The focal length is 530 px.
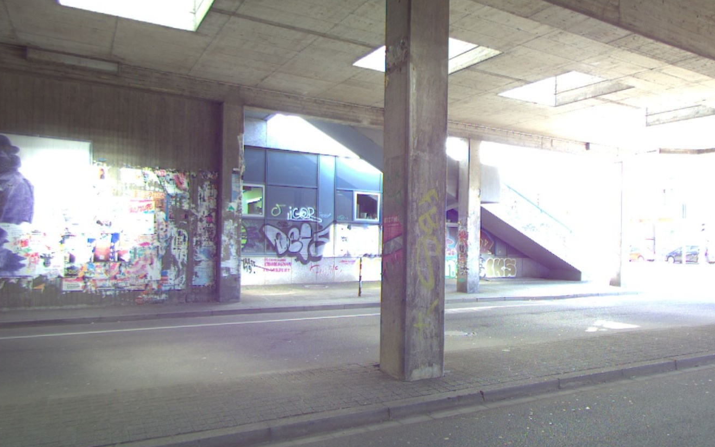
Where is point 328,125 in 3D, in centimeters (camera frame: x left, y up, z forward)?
(81, 269, 1553)

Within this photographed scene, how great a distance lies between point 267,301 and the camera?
12.2 metres

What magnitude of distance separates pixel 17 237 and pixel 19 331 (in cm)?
292

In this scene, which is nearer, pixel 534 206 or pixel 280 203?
pixel 280 203

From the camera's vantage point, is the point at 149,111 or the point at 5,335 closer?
the point at 5,335

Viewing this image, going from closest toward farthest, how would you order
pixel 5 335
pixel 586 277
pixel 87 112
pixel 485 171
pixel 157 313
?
1. pixel 5 335
2. pixel 157 313
3. pixel 87 112
4. pixel 485 171
5. pixel 586 277

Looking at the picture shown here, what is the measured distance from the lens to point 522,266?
2148 centimetres

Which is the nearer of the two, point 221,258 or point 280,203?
point 221,258

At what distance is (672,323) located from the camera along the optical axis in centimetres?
845

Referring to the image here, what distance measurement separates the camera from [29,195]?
1115 centimetres

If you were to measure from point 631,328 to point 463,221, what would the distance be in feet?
25.9

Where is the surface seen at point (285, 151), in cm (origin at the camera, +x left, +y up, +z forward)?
(224, 217, 1713)

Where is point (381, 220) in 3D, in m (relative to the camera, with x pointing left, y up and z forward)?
(-0.26, 0.03, 5.50)

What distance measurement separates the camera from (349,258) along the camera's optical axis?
59.1 feet

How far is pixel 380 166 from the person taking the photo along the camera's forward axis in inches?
219

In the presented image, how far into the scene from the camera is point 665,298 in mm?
13836

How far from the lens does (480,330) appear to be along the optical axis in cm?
846

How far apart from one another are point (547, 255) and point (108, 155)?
1571 centimetres

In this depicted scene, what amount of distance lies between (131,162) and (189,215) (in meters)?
1.58

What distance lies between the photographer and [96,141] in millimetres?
11655

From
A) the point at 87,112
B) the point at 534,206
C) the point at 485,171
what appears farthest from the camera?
the point at 534,206

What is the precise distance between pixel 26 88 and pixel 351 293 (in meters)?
8.14

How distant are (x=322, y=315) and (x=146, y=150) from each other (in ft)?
17.2
